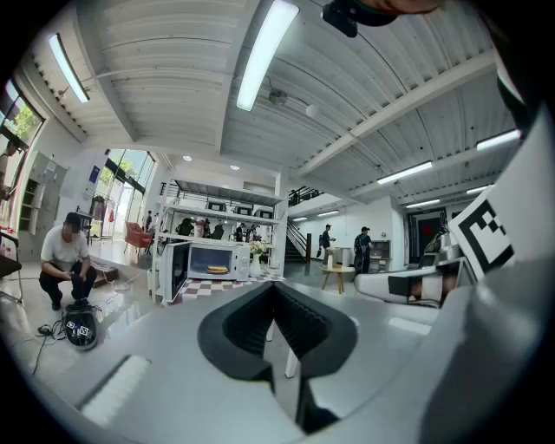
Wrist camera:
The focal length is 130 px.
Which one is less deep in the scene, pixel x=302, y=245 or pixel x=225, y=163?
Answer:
pixel x=225, y=163
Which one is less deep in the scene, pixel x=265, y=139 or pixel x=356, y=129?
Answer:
pixel x=356, y=129
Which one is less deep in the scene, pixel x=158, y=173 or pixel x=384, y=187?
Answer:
pixel x=384, y=187
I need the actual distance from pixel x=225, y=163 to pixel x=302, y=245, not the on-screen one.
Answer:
approx. 4.16 m
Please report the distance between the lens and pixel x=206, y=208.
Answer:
approx. 1.89 m
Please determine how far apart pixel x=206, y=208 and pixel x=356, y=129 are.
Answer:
approx. 2.64 m
